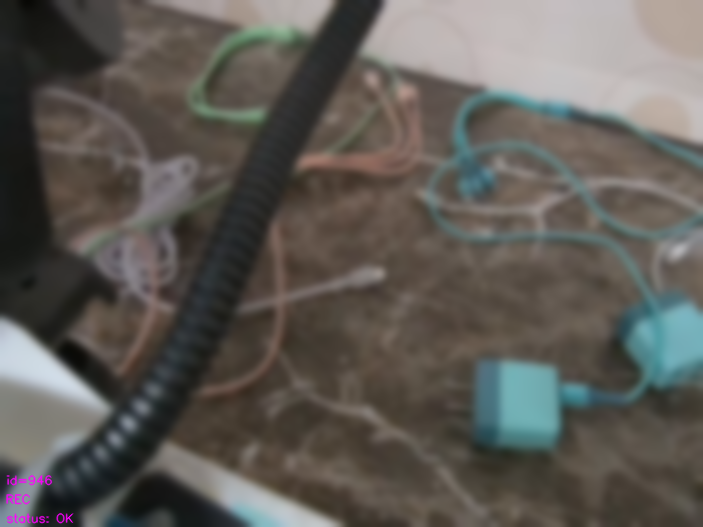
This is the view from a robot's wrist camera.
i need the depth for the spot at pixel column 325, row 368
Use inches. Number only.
13
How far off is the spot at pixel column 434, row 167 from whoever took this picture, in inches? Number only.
18
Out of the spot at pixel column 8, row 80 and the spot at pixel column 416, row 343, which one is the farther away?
spot at pixel column 416, row 343
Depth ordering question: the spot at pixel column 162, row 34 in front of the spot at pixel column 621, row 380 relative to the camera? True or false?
false
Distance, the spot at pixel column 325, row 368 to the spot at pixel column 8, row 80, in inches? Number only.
10
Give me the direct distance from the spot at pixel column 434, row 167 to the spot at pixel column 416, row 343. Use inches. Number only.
6
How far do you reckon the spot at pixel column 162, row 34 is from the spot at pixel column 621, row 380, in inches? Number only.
22
